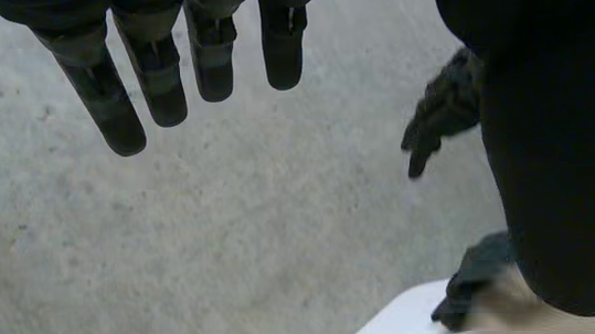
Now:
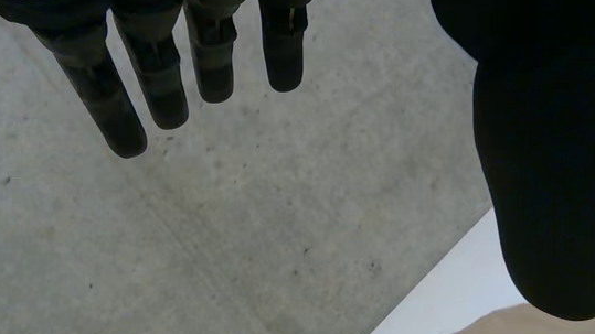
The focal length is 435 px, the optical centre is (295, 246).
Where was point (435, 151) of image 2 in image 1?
[311, 268]
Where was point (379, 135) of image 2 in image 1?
[257, 247]
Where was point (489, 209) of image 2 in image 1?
[358, 331]
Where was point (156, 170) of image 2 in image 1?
out of view
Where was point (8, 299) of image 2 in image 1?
out of view
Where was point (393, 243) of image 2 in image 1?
out of view
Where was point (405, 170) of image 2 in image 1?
[278, 285]
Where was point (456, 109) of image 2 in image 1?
[338, 230]
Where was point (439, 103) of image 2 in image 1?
[322, 222]
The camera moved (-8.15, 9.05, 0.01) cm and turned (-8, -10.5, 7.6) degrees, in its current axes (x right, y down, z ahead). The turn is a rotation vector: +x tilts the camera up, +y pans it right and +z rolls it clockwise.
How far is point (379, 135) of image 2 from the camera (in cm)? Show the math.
In image 1: (257, 247)
Lens distortion: small
Without the rotation = (257, 247) rotated by (8, 10.5, -7.6) degrees = (333, 186)
Shift in y = 186 − 135 = 51 px
Pixels from centre = 186 − 246 = -60 px
Depth = (focal length × move down − pixels from centre × move ahead) / shift = (435 × 9.05 − (-60) × 0.01) / 51 = (3936.75 − (-0.6)) / 51 = 3937.35 / 51 = 77.2 cm
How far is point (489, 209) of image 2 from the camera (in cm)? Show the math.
In image 1: (358, 331)
Lens distortion: small
Without the rotation = (358, 331) rotated by (8, 10.5, -7.6) degrees = (448, 257)
Shift in y = 257 − 209 = 48 px
Pixels from centre = 257 − 246 = 11 px
Depth = (focal length × move down − pixels from centre × move ahead) / shift = (435 × 9.05 − 11 × 0.01) / 48 = (3936.75 − 0.11) / 48 = 3936.64 / 48 = 82.0 cm
